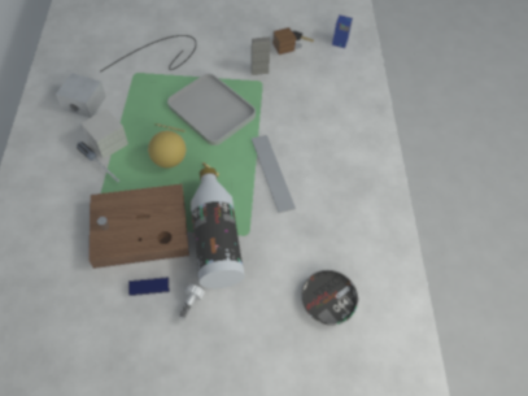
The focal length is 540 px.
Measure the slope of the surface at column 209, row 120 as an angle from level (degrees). 0°
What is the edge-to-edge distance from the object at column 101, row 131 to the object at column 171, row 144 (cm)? 5 centimetres
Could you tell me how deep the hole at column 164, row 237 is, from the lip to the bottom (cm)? 2 centimetres
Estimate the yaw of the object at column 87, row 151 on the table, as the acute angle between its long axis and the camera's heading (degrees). 50°
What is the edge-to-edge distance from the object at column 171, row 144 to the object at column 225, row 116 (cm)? 5 centimetres
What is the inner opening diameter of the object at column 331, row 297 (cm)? 8 centimetres
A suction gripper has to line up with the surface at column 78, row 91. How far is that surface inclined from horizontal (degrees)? 0°
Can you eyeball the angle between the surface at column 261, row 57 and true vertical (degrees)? 0°
